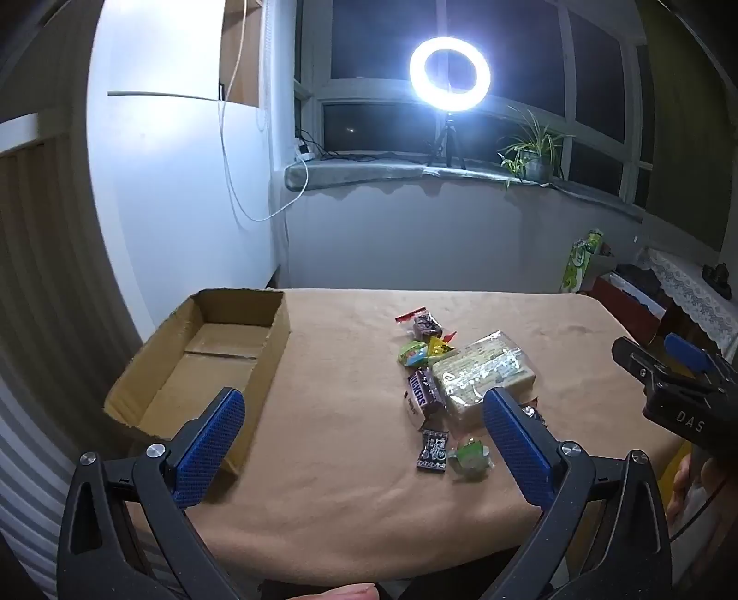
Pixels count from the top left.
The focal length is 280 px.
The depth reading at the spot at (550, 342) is 39.7 centimeters.
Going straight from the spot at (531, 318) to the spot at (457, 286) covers 53.2 centimeters.
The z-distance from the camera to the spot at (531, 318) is 45.3 centimeters.
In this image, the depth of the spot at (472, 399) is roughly 27.0 centimeters.
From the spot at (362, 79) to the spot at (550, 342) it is 152.9 centimeters.
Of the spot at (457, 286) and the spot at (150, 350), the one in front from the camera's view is the spot at (150, 350).
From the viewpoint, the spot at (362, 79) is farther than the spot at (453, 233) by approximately 28.7 centimeters.
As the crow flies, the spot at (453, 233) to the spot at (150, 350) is 87.2 centimeters.
